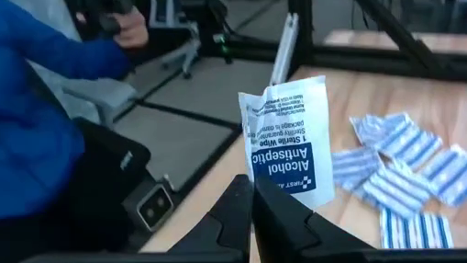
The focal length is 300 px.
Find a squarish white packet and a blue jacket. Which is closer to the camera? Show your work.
Squarish white packet: pixel (283, 114), depth ≈ 11.2 cm
Blue jacket: pixel (11, 144), depth ≈ 65.9 cm
Compare the depths: 11.2 < 65.9
Closer to the camera: squarish white packet
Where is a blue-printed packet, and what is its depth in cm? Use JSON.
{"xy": [457, 170], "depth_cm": 34.4}
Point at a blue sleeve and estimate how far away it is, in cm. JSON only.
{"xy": [94, 59], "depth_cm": 70.3}
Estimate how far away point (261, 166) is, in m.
0.11
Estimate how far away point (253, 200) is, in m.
0.09
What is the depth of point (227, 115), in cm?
206.8
